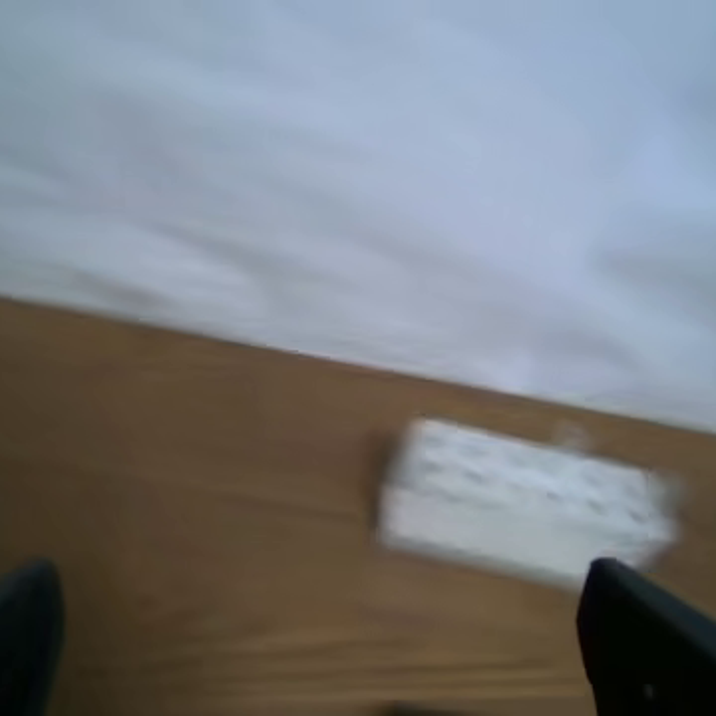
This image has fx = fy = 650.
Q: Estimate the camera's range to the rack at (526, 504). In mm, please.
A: Close to 434 mm.
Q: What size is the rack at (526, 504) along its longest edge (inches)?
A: It measures roughly 8.2 in.
